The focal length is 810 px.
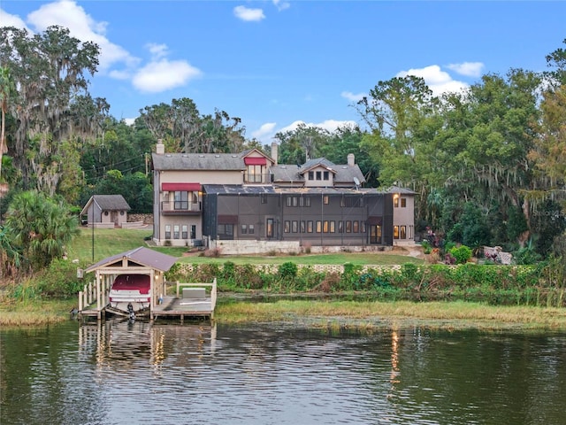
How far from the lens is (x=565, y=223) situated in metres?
63.7

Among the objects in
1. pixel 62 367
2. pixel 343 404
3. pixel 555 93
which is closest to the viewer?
pixel 343 404

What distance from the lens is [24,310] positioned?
133ft

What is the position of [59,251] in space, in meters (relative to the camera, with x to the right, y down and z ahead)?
(-13.11, 2.26, 47.44)

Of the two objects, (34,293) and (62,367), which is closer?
(62,367)

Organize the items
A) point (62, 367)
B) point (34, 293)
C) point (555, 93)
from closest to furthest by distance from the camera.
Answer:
point (62, 367) < point (34, 293) < point (555, 93)

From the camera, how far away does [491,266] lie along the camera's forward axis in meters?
53.5

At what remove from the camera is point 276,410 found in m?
23.5

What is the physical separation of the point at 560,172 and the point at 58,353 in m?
34.3

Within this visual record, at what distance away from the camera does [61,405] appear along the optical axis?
23.7 meters

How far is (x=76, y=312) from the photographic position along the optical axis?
40.3 meters

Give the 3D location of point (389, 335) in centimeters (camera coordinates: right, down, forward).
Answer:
(475, 546, 3603)

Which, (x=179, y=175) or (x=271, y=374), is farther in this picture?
(x=179, y=175)

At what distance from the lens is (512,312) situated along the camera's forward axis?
41.8m

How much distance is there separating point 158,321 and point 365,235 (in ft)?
117

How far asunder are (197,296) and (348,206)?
29911 mm

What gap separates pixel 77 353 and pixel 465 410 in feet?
49.8

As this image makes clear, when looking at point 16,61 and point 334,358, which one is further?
point 16,61

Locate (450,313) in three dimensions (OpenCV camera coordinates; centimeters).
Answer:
(862, 521, 4159)

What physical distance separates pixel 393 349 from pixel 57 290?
23233 millimetres

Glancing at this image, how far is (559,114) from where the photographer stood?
172ft

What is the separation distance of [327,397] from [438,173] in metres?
48.8

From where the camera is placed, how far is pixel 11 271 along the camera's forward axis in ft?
154
